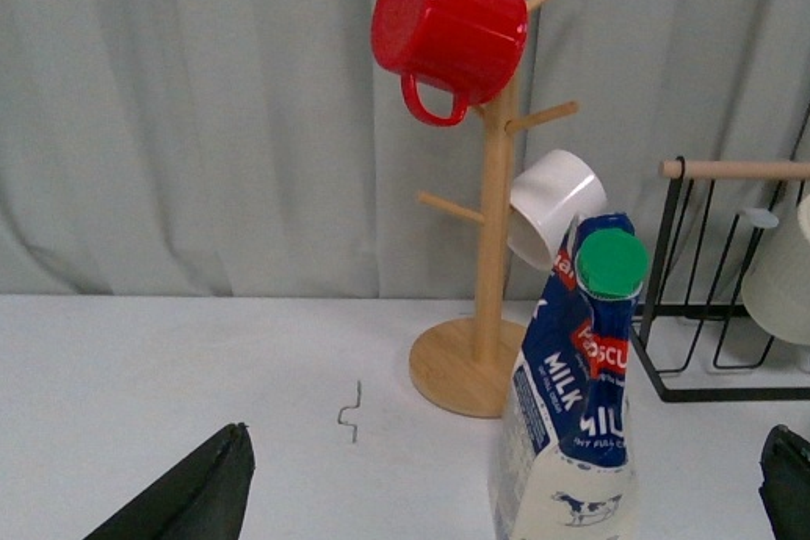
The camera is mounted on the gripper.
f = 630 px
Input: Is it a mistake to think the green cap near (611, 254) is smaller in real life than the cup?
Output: no
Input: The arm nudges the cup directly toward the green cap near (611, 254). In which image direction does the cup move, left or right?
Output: right
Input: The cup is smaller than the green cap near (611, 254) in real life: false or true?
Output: false
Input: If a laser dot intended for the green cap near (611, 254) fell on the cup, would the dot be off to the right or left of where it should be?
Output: left
